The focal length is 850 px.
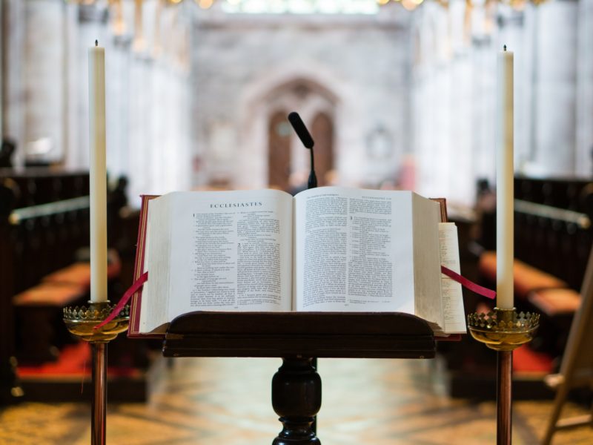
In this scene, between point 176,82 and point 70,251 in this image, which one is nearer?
point 70,251

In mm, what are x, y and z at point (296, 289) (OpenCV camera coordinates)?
(1, 143, 1822)

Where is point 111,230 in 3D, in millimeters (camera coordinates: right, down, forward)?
(-1691, 71, 7809)

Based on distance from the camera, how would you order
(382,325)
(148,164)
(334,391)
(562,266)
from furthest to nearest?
(148,164) → (562,266) → (334,391) → (382,325)

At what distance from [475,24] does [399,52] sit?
838 centimetres

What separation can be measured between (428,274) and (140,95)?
54.5ft

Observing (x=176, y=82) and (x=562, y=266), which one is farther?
(x=176, y=82)

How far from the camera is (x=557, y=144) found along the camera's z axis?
39.9 ft

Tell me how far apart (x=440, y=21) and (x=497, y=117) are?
18.4 metres

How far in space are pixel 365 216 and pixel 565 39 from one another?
11.0m

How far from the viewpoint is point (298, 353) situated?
1.73 metres

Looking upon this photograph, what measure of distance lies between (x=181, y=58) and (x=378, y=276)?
62.5ft

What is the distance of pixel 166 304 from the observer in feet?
5.87

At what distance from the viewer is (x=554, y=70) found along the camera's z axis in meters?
12.0

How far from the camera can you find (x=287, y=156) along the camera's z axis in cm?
2591

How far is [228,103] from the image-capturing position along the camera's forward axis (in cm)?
2405

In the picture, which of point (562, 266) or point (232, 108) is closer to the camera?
point (562, 266)

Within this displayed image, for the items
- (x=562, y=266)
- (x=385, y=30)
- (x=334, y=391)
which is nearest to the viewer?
(x=334, y=391)

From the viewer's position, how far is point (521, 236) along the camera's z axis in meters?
8.02

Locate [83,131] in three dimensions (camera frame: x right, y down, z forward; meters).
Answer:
(-3.42, -1.46, 13.73)

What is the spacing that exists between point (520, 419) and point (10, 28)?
908 cm

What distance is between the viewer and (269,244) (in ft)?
5.96

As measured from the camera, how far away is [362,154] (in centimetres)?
2416
